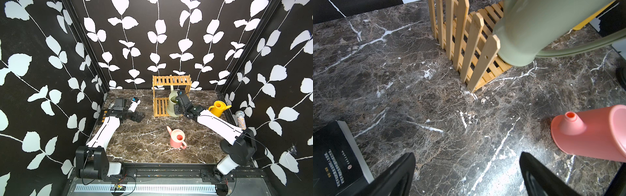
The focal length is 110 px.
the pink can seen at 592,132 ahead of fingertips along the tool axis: 9 centimetres
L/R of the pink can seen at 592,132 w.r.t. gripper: Right
